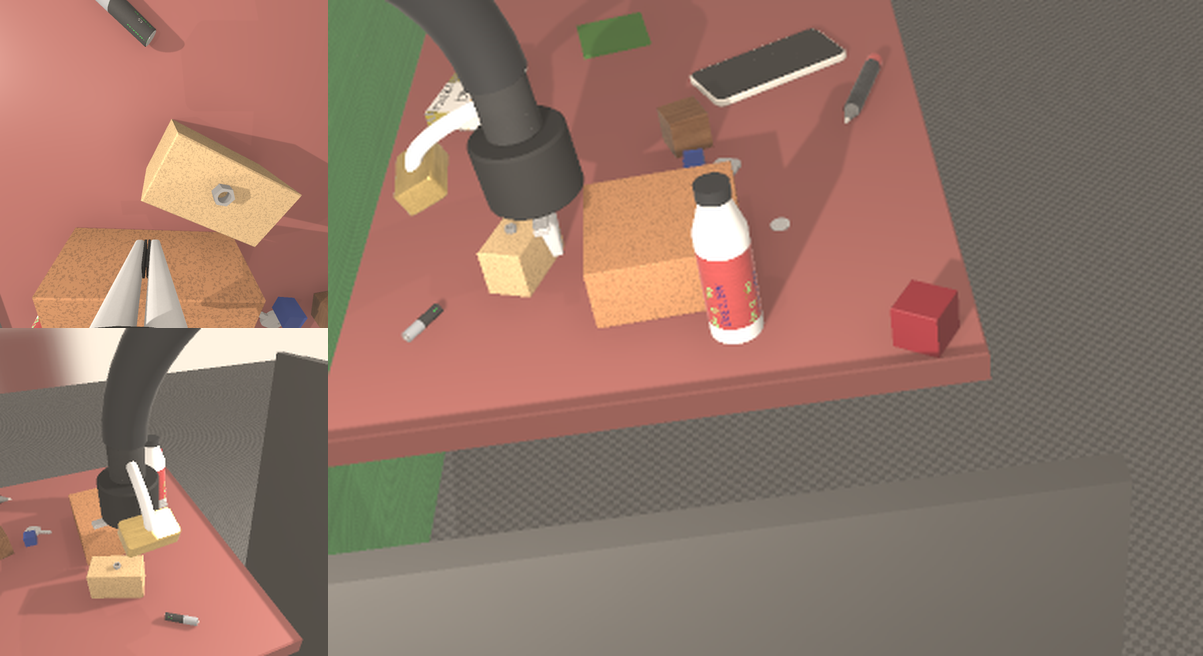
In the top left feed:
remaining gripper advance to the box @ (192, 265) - 0.9 centimetres
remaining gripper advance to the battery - 2.4 centimetres
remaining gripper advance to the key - 4.9 centimetres
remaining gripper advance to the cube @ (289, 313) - 3.5 centimetres
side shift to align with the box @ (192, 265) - Right 3.1 centimetres
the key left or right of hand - Right
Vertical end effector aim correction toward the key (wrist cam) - Down
